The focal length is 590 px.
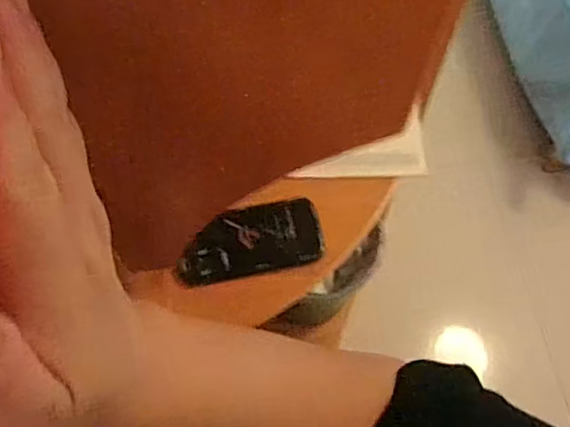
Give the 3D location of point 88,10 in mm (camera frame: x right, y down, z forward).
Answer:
(-207, -214, 617)

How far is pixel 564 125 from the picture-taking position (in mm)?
1433

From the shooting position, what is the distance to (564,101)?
1.429 m

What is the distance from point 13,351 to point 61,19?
0.533m

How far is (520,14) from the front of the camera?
61.76 inches

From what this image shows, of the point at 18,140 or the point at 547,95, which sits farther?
the point at 547,95

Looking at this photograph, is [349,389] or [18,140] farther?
[349,389]

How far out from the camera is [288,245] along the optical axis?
0.662 m

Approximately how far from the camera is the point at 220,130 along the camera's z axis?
754 millimetres

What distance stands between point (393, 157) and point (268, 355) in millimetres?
478

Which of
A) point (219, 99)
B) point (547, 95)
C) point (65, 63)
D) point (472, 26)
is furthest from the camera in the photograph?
point (472, 26)

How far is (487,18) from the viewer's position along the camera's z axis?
168.8cm

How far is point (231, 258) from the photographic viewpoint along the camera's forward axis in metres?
0.650

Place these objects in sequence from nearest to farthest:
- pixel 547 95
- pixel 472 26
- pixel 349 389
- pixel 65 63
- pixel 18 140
1. pixel 18 140
2. pixel 349 389
3. pixel 65 63
4. pixel 547 95
5. pixel 472 26

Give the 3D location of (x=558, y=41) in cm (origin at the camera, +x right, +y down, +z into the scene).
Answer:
(67.3, -42.4, 144.3)

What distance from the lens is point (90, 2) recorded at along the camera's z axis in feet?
2.016

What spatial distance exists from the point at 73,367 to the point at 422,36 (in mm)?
687

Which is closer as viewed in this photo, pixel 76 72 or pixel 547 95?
pixel 76 72

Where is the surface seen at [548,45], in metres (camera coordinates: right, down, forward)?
(0.667, -0.427, 1.485)

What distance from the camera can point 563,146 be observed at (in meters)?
1.418

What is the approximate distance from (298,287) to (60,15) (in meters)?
0.383

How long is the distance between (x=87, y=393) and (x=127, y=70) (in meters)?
0.544

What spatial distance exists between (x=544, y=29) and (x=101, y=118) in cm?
125.1
